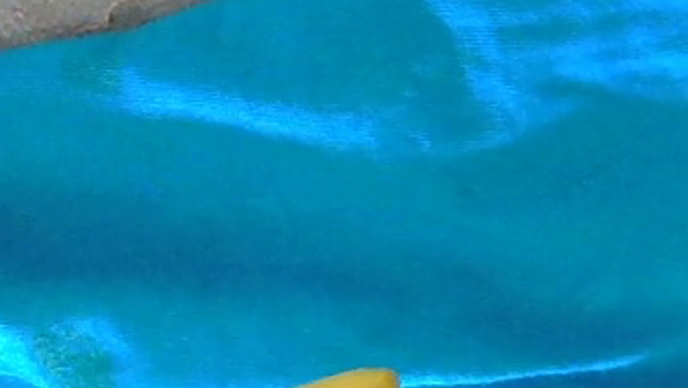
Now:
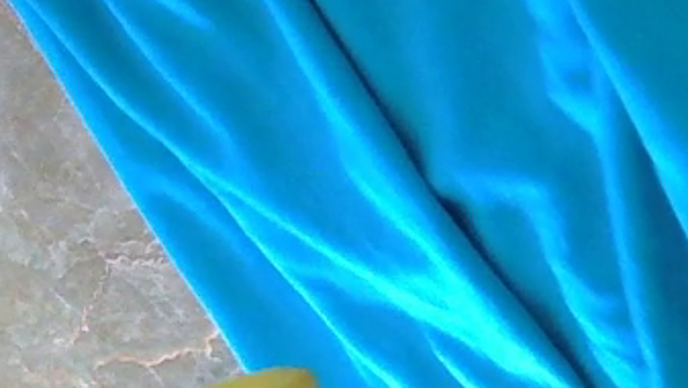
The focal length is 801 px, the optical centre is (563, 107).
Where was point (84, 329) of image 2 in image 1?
out of view
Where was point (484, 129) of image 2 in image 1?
out of view
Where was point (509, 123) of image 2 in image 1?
out of view
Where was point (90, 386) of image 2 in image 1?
out of view
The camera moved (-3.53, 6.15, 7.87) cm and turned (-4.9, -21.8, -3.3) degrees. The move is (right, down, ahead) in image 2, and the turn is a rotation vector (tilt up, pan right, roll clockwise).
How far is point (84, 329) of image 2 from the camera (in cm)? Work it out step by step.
In image 1: out of view, so can't triangulate
Depth ≈ 27.9 cm
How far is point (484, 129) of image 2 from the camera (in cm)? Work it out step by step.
In image 1: out of view, so can't triangulate
Depth ≈ 14.7 cm
